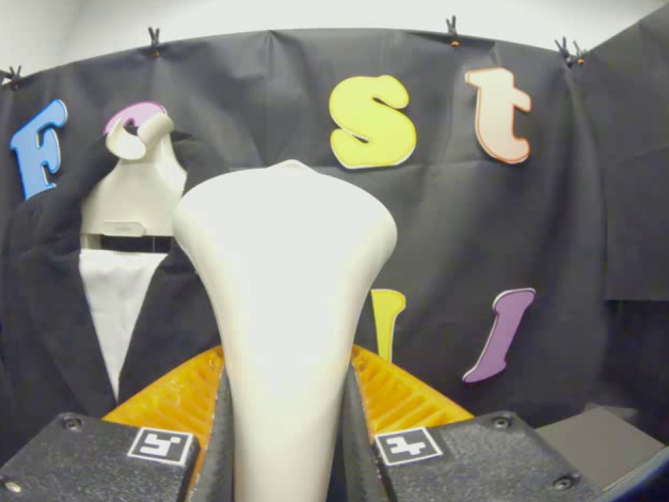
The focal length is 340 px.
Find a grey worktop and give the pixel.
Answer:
(592, 437)

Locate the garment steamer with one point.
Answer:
(284, 266)

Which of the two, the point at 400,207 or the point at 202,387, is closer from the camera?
the point at 202,387

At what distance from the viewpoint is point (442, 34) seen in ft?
2.301

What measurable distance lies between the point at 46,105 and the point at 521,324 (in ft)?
5.092

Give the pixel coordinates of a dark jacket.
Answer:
(49, 319)

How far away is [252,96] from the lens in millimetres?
706

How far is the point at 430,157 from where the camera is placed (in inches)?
28.76

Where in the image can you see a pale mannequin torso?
[133, 191]

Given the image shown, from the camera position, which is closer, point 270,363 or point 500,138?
point 270,363

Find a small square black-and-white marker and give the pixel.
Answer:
(161,446)

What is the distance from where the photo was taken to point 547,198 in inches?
29.27

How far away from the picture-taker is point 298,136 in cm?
71.7

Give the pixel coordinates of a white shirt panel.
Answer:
[116,309]

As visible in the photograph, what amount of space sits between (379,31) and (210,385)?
917mm

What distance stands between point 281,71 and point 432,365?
2.938ft

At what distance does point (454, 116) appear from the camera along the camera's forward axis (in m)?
0.721

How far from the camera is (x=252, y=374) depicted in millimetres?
112

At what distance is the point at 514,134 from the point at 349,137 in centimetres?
42.9

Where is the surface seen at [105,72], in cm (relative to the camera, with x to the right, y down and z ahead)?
(-64.4, -56.6, 68.0)

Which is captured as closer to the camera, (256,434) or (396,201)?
(256,434)

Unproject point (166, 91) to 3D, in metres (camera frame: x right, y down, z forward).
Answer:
(-0.415, -0.451, 0.696)

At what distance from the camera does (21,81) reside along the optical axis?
63.1 centimetres
